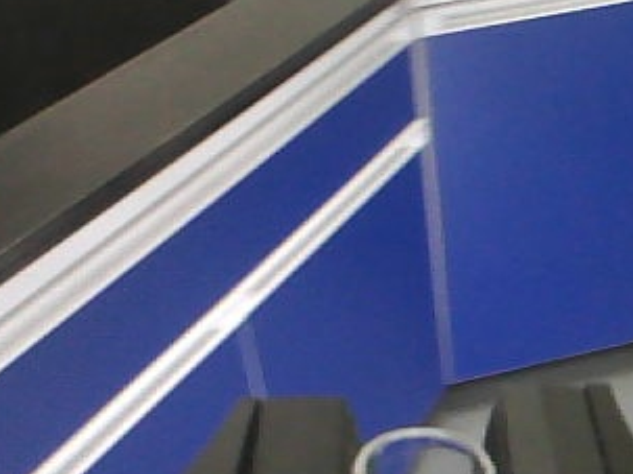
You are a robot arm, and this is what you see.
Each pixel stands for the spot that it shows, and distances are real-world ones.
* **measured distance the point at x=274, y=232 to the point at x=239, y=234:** 2.4 inches
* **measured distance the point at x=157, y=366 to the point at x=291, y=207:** 9.0 inches
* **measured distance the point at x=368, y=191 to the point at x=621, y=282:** 19.8 inches
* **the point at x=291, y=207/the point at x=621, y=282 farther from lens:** the point at x=621, y=282
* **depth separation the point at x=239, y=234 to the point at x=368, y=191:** 7.6 inches
